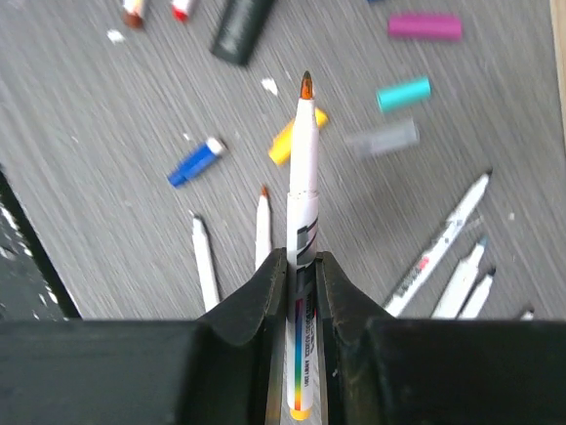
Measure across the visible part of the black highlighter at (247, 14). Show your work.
Actual span ≈ 2.4 cm
Edges: (227, 6), (265, 21)
Apparent span = sqrt((265 - 227)^2 + (21 - 6)^2) = 41 px
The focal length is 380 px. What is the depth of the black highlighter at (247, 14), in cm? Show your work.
Distance = focal length * actual span / apparent span = 380 * 2.4 / 41 = 22.2 cm
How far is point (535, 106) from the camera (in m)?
0.229
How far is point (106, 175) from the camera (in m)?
0.255
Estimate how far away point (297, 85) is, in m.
0.239
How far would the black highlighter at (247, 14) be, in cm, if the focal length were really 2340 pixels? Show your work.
Distance = focal length * actual span / apparent span = 2340 * 2.4 / 41 = 137.0 cm
